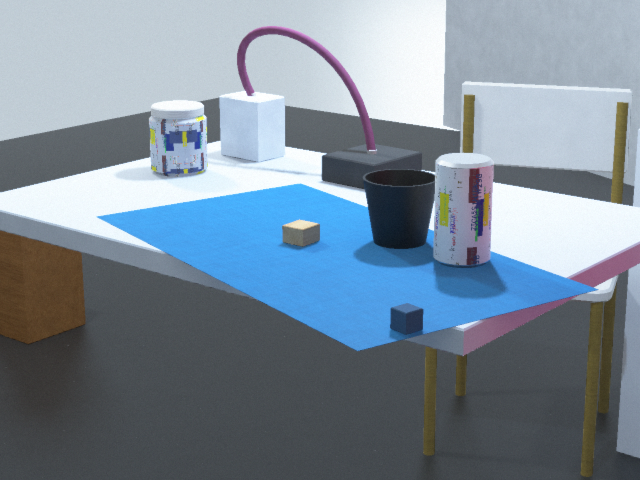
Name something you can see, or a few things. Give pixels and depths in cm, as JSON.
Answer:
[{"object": "block", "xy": [300, 233], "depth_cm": 154.3}, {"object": "cup", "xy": [400, 206], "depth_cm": 151.2}]

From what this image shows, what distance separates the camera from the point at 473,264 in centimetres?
145.9

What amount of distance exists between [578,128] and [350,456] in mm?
987

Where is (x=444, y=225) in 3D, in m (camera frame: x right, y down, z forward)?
(0.142, -0.016, 1.455)

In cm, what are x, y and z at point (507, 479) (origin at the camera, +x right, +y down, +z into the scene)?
(43.8, 56.0, 299.0)

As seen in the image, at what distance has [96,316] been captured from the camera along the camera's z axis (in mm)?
4081

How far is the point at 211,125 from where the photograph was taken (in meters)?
7.08

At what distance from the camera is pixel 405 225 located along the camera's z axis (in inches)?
59.96

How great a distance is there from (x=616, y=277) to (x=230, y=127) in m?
1.32

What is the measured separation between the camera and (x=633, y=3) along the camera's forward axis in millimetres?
5555

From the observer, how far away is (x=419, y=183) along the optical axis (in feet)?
5.18

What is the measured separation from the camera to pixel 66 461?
308.8 centimetres

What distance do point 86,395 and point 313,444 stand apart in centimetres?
69.1

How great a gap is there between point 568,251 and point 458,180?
18.8 cm

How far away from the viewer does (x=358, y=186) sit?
1.83 meters

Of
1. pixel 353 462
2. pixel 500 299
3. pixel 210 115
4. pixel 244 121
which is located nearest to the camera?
pixel 500 299

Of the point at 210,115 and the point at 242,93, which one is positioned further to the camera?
the point at 210,115

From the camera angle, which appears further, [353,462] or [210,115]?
[210,115]
